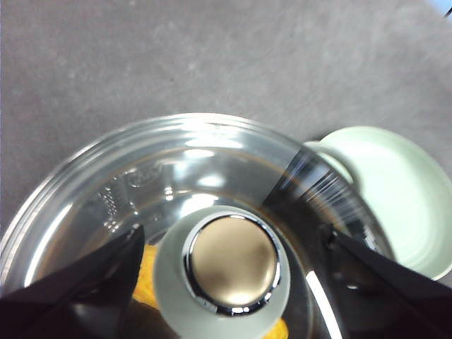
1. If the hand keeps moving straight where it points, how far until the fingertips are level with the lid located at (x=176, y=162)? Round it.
12 centimetres
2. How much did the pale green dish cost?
The photo can't tell me what the pale green dish cost.
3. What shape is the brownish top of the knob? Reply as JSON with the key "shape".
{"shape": "round"}
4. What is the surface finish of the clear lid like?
Smooth and shiny, with bright reflections
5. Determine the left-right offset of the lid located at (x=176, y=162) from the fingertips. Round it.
4 centimetres left
